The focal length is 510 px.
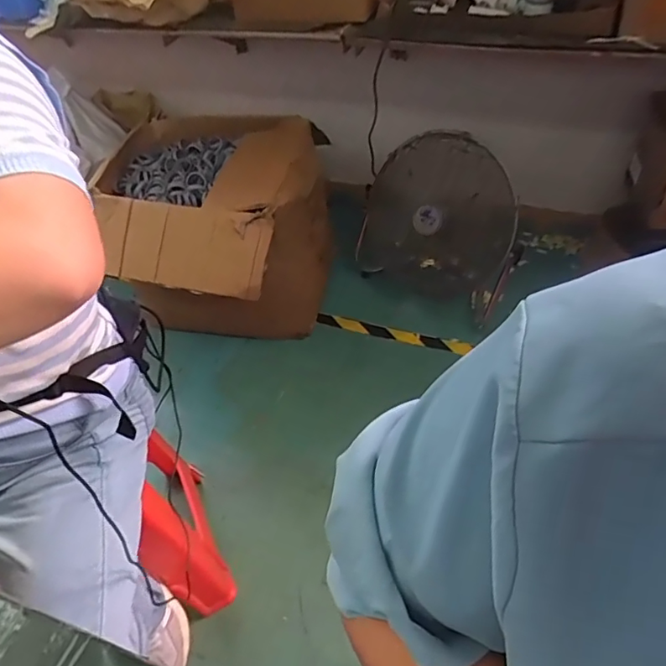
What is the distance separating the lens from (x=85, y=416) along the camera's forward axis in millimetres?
642

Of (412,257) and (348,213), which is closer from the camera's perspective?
(412,257)

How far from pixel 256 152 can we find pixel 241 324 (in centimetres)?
49.0

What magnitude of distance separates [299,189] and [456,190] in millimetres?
488

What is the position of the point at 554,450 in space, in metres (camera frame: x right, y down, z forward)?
(0.077, 0.041, 0.180)

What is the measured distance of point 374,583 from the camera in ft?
0.871

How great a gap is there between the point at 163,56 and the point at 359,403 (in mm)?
1295

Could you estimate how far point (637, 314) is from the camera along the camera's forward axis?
179mm

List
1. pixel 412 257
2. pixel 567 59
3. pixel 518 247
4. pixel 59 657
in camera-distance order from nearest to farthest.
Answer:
pixel 59 657 → pixel 567 59 → pixel 412 257 → pixel 518 247

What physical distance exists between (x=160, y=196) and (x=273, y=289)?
1.246 ft

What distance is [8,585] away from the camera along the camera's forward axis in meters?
0.557

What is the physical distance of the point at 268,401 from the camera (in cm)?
137.8

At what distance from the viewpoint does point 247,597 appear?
1038 millimetres

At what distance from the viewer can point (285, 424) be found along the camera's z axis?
134.3 cm

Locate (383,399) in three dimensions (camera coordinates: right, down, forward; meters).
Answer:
(0.135, 0.177, 1.366)

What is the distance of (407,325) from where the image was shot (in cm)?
150.6

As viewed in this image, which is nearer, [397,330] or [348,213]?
[397,330]

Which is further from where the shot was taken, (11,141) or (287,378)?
(287,378)

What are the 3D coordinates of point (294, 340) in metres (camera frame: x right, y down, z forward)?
(-0.111, 0.021, 1.488)

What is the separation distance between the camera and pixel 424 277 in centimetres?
152.2

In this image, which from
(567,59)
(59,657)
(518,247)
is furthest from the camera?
(518,247)

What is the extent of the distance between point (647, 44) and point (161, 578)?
1.399 m

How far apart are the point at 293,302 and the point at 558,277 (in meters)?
0.866
